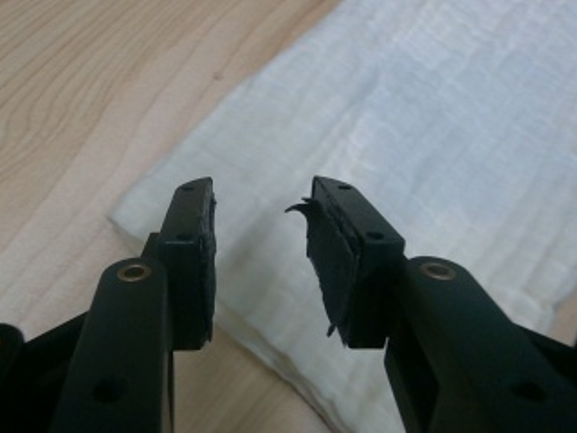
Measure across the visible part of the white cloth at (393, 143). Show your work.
Physical size ≈ 14.2 cm
Endpoints: (298, 43), (552, 308)
Apparent size = √((552 − 298)² + (308 − 43)²) = 367 px
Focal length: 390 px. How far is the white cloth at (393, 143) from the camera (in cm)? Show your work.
Depth = focal length × physical size ÷ apparent size = 390 × 14.2 ÷ 367 = 15.1 cm
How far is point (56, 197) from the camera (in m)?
0.143
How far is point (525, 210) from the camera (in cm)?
14.9
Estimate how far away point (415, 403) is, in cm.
6.6
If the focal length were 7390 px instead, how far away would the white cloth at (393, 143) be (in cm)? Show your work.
Depth = focal length × physical size ÷ apparent size = 7390 × 14.2 ÷ 367 = 285.9 cm
